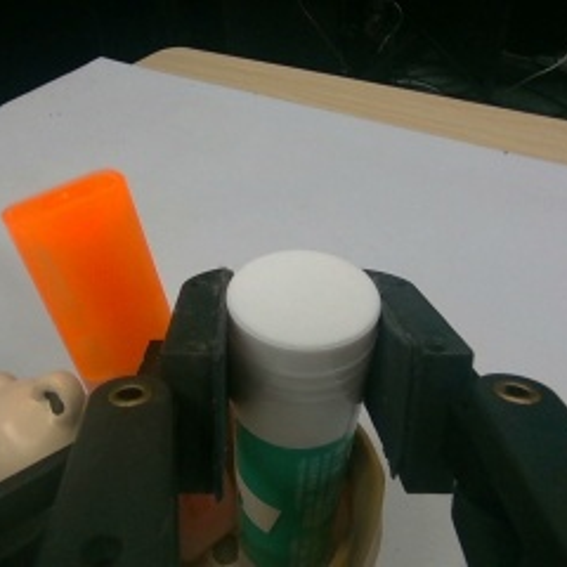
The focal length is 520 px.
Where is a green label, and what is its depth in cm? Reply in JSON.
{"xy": [289, 478], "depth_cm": 9.7}
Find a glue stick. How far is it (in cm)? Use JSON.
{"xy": [301, 296], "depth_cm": 9.0}
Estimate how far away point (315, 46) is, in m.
1.414
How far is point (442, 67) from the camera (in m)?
1.769
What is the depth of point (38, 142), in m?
0.398
